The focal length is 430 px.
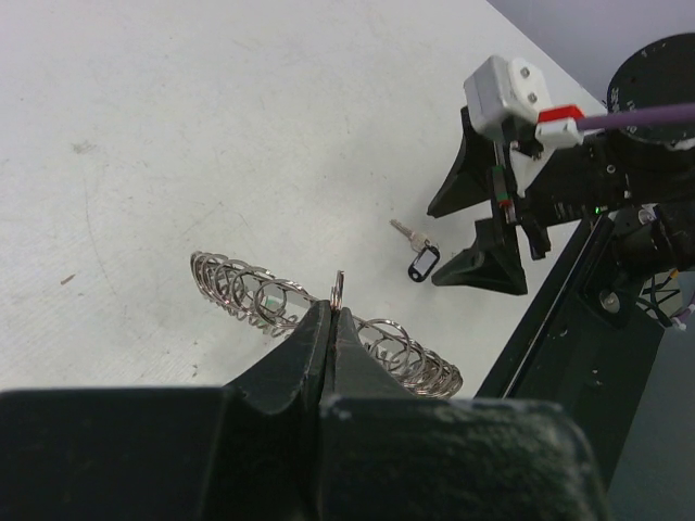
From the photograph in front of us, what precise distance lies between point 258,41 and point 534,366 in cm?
49.4

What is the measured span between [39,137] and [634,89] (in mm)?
467

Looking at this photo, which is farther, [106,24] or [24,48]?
[106,24]

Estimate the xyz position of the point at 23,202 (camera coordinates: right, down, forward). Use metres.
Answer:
(-0.280, -0.055, 0.367)

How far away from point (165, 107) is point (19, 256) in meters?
0.199

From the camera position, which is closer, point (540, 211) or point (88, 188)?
point (540, 211)

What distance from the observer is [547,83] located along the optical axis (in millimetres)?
655

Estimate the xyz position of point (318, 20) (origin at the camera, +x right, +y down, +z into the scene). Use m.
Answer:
(-0.035, -0.320, 0.552)

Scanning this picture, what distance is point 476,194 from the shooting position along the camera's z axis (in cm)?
35.0

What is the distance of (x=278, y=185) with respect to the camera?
44.9 centimetres

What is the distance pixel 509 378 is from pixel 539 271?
14.2 cm

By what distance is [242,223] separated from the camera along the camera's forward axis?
42.1 cm

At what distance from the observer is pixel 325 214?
1.487ft

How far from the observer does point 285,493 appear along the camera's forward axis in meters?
0.062

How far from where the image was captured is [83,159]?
39.6cm

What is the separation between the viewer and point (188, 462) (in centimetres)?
3.1

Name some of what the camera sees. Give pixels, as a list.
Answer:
- keyring (261, 299)

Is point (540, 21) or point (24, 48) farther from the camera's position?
point (540, 21)
